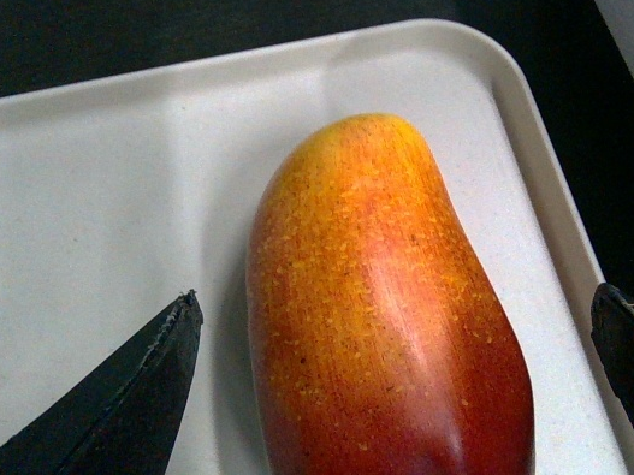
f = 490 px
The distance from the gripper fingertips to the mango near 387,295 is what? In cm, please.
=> 0.5cm.
